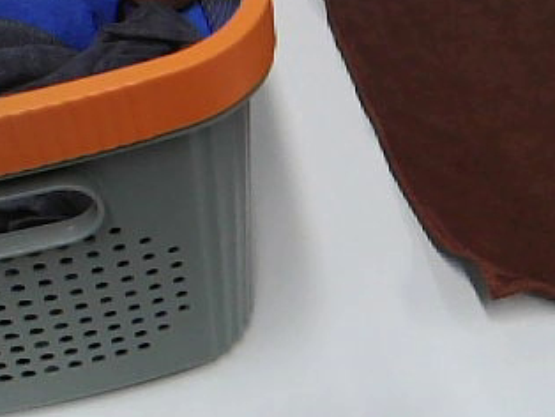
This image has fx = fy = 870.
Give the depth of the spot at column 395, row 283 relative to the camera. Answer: 17.9in.
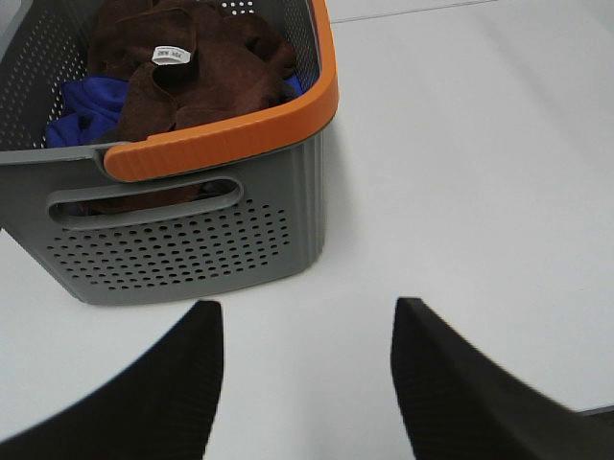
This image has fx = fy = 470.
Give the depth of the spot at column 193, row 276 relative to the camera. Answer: 14.9in.
